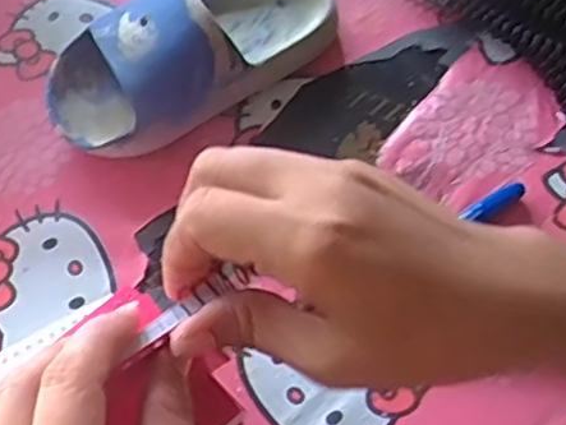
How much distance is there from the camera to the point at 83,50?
0.440 meters

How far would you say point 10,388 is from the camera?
0.758ft

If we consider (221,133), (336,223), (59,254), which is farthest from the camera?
(221,133)

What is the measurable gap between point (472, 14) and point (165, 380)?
312 mm

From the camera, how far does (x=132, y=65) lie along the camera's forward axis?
1.325 feet

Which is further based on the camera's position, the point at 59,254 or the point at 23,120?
the point at 23,120

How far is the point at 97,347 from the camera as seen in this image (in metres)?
0.236

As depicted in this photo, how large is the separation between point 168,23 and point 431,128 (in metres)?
0.157

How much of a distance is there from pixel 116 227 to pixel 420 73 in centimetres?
19.8

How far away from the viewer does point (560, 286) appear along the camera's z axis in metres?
0.263

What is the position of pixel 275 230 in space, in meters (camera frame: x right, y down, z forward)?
(-0.003, 0.005, 0.230)

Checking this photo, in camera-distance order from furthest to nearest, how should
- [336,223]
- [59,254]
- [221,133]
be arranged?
[221,133], [59,254], [336,223]

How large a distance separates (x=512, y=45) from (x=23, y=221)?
29.4 cm

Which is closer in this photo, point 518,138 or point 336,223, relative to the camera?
point 336,223

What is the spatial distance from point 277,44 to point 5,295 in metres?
0.210

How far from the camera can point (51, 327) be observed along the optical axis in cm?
37.7

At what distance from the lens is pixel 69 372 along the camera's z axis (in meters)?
0.225

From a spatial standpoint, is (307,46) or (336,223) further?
(307,46)

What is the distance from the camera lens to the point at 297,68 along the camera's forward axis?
0.454m

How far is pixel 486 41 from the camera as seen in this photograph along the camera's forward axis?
46.9 centimetres

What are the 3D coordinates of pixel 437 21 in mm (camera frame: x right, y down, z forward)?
(92, -115, 479)

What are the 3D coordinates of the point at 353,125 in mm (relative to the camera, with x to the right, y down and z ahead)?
(39, -49, 448)

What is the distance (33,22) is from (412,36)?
234 millimetres
